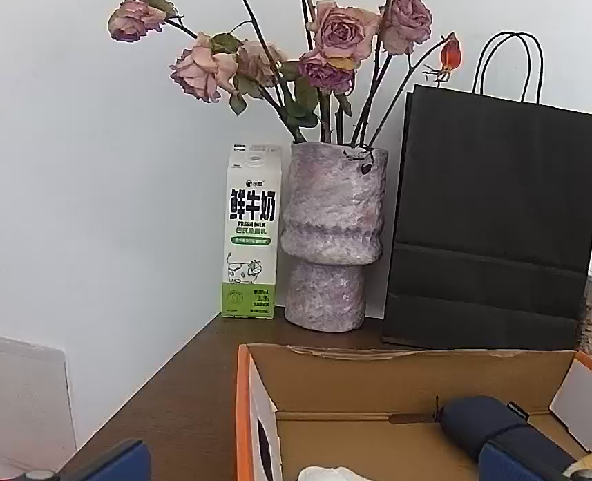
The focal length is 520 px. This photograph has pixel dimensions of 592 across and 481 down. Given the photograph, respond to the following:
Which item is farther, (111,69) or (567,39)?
(111,69)

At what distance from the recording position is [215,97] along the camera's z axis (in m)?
0.553

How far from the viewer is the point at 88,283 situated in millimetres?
856

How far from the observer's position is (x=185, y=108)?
0.772 metres

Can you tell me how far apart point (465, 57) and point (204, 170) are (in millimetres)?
420

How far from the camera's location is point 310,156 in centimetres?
62.8

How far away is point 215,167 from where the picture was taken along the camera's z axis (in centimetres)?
77.6

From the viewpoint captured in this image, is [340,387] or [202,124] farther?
[202,124]

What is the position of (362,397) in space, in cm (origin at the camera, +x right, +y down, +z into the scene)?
(5.8, 13.6, 43.4)

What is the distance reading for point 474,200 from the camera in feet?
1.990

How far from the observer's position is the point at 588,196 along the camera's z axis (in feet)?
1.839

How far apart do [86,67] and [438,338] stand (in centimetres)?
70.2

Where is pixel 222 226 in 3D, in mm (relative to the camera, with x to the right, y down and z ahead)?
(-113, -23, 789)

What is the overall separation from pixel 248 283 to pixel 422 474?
38.6cm

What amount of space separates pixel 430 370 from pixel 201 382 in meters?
0.227

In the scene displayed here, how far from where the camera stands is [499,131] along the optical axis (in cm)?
59.4

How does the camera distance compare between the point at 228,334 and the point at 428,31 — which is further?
the point at 228,334

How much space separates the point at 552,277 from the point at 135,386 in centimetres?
70.8

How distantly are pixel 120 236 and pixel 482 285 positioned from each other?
1.869 ft

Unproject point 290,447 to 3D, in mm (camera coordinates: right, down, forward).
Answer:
(-5, 165, 390)

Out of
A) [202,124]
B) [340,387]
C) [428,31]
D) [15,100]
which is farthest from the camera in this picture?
[15,100]

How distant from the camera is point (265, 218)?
677mm

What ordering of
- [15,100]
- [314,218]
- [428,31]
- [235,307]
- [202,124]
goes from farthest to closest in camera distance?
1. [15,100]
2. [202,124]
3. [235,307]
4. [314,218]
5. [428,31]
